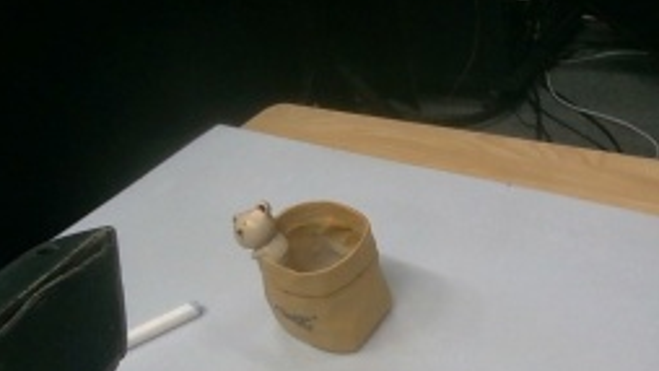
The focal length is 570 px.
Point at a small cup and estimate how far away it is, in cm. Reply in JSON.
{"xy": [323, 278], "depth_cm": 33.2}
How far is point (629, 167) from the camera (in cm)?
48.2
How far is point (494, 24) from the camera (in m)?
1.554
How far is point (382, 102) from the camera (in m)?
1.731
